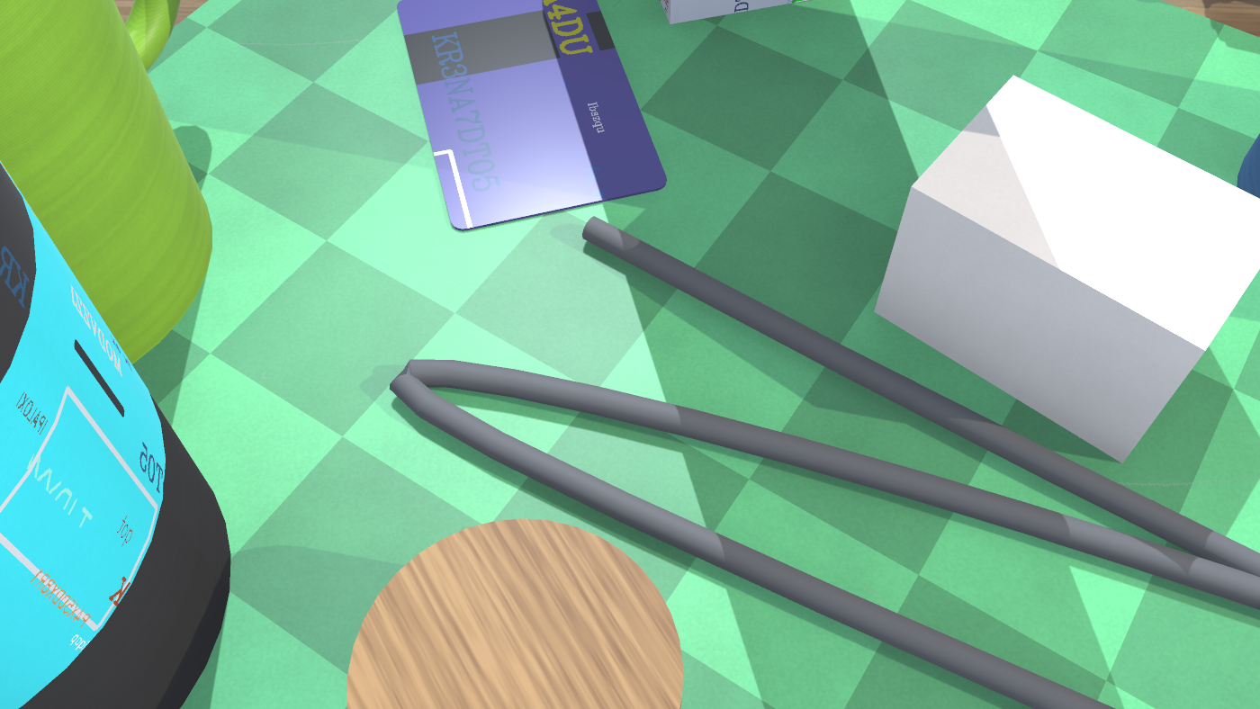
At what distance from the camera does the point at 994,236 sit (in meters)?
0.226

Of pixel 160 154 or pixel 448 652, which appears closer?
pixel 448 652

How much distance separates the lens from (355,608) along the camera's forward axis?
8.98 inches

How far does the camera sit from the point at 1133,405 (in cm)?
23.2

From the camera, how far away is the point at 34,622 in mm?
169

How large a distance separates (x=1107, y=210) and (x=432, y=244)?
0.149m

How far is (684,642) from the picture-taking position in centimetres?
22.4

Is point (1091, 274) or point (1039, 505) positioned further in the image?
point (1039, 505)

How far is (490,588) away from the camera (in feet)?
0.642

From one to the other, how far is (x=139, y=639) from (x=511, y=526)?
0.064 metres

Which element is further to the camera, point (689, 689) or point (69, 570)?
point (689, 689)

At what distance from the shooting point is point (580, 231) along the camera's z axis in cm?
28.1

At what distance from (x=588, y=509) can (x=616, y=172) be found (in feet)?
0.302

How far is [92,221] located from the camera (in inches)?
9.02

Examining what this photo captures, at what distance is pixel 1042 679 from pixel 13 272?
182 millimetres

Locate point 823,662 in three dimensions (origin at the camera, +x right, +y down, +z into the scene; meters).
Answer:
(0.037, 0.058, 0.222)

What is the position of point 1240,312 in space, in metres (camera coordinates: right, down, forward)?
(0.139, -0.010, 0.268)
